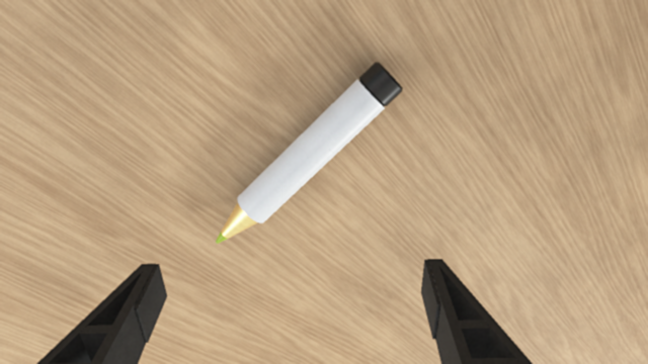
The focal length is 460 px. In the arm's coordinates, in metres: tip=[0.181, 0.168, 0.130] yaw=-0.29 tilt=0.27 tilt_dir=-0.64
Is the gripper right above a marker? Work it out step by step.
Marker: at (313, 149)
Spot straight below the gripper: (248, 113)
Gap right in the picture ≈ 0.024 m
Gap up in the picture ≈ -0.013 m
Picture right, in the arm's axes = (cos(yaw), sin(yaw)) = (cos(-0.29), sin(-0.29)) = (0.958, -0.286)
Picture up, in the arm's axes = (-sin(yaw), cos(yaw)) = (0.286, 0.958)
Move = gap right * picture right + gap up * picture up = 0.024 * (0.958, -0.286) + (-0.013) * (0.286, 0.958) = (0.019, -0.019) m
Goal = tip + move = (0.181, 0.168) + (0.019, -0.019) = (0.200, 0.149) m
Distance to move = sqrt(0.019^2 + (-0.019)^2) = 0.027 m
Lined up (within 0.02 m)? 0.027 >= 0.02, so no
